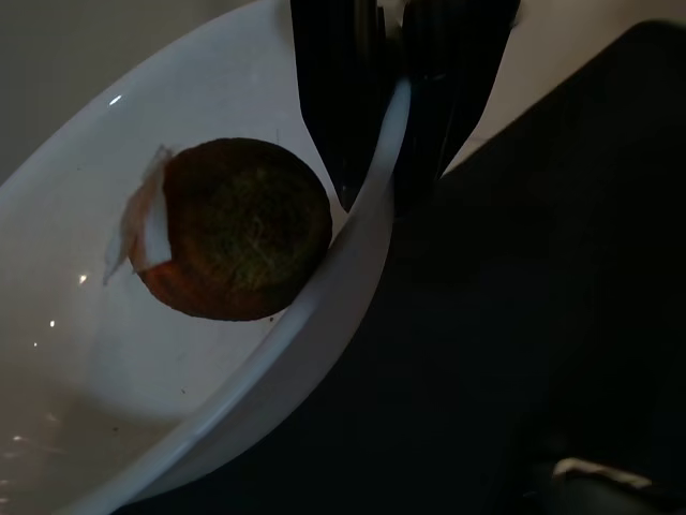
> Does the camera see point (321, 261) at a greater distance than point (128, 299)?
No.
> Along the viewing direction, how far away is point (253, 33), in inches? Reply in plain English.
Looking through the camera, point (253, 33) is about 6.0 in away.
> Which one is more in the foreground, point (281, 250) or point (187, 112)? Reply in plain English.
Looking at point (281, 250) and point (187, 112), the camera sits closer to point (281, 250).
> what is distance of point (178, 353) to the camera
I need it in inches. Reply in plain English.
Along the camera's viewing axis, point (178, 353) is 5.8 in out.
